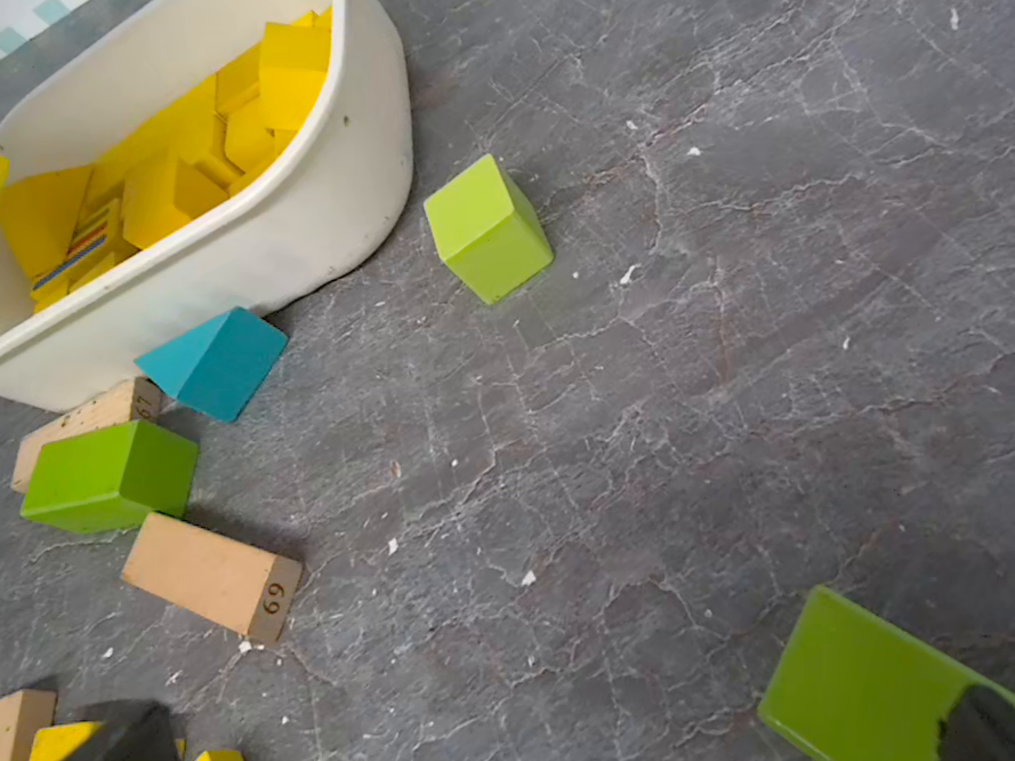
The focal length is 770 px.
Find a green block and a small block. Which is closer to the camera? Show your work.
Green block: pixel (486, 227), depth: about 25.3 cm
Small block: pixel (113, 475), depth: about 28.9 cm
Depths: 25.3 < 28.9
Closer: green block
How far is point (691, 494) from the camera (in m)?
0.214
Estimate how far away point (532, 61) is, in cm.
32.6
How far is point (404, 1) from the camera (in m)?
0.395
